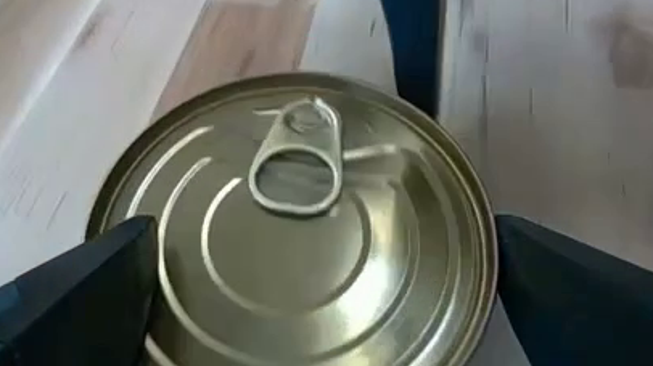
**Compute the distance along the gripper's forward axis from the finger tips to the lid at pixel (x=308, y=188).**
Looking down the gripper's axis, the fingertips are behind the lid at pixel (x=308, y=188) by 0.3 inches.

